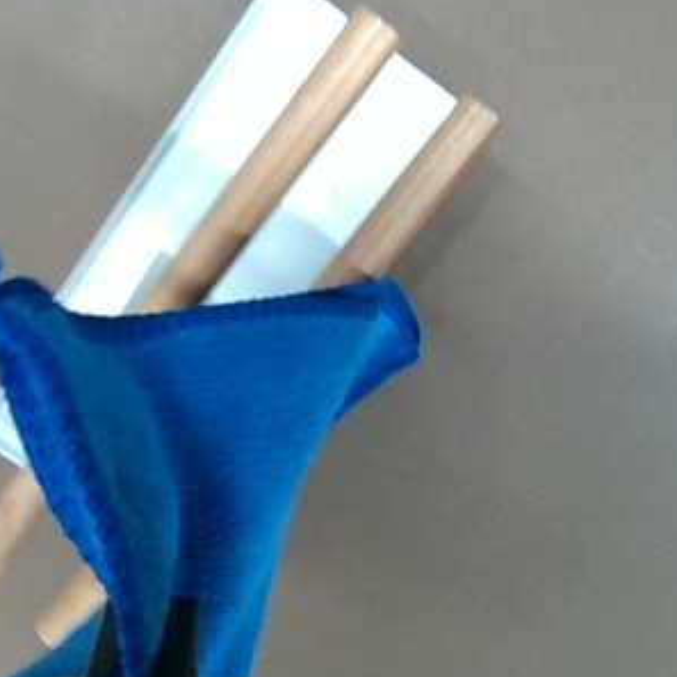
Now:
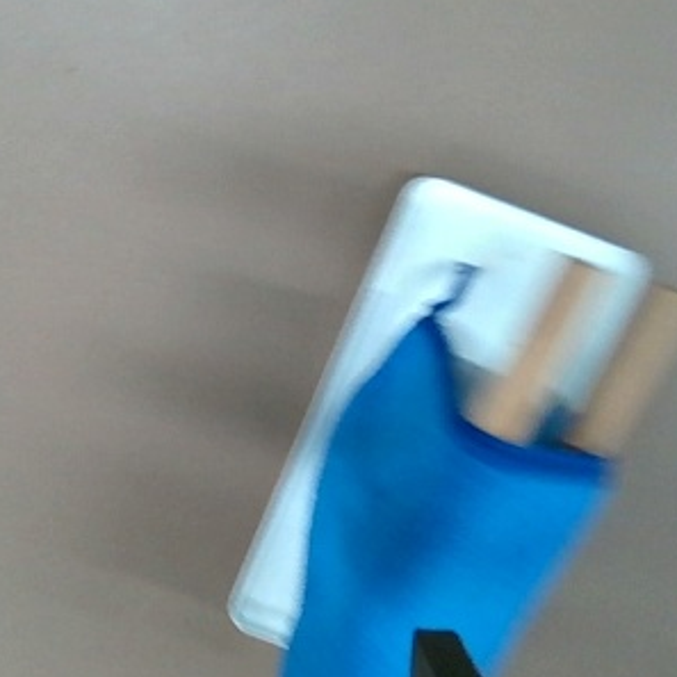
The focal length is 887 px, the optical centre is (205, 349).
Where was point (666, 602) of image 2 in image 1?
[434, 511]
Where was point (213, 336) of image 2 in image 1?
[21, 107]
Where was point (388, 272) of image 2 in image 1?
[222, 78]
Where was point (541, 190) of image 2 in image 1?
[404, 28]
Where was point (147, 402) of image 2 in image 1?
out of view
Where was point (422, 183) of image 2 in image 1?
out of view
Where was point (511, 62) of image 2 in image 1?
out of view
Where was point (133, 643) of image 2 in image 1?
out of view
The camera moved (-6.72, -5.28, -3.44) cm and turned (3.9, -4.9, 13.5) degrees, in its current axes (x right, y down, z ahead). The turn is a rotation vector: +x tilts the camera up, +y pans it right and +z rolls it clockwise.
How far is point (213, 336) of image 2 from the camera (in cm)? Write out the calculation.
Match in image 1: (21, 107)
Lens distortion: small
Without the rotation = (21, 107) rotated by (-3.9, 4.9, -13.5) degrees = (58, 213)
Parallax in x = 58 - 213 = -155 px
Pixels from centre = 58 - 205 = -147 px
Depth = (focal length · move right - pixels from centre · move ahead) / parallax = (887 · (-6.72) - (-147) · (-3.44)) / (-155) = (-5960.64 - 505.68) / (-155) = -6466.32 / (-155) = 41.7 cm
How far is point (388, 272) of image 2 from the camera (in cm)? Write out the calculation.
Match in image 1: (222, 78)
Lens distortion: small
Without the rotation = (222, 78) rotated by (-3.9, 4.9, -13.5) degrees = (241, 136)
Parallax in x = 241 - 388 = -147 px
Pixels from centre = 241 - 205 = 36 px
Depth = (focal length · move right - pixels from centre · move ahead) / parallax = (887 · (-6.72) - 36 · (-3.44)) / (-147) = (-5960.64 - (-123.84)) / (-147) = -5836.8 / (-147) = 39.7 cm
